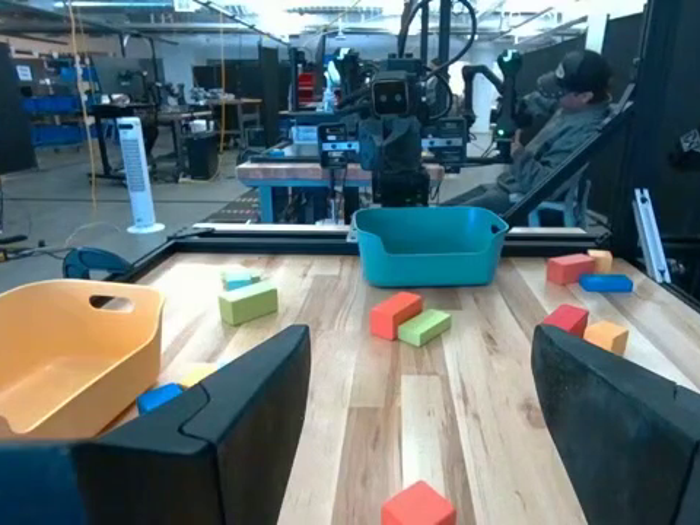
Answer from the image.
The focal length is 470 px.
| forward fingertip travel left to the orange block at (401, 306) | 369 mm |
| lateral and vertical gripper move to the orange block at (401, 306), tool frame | 8 mm right, then 160 mm down |
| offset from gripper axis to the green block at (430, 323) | 39 mm right, then 173 mm down |
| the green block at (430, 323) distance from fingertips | 400 mm |
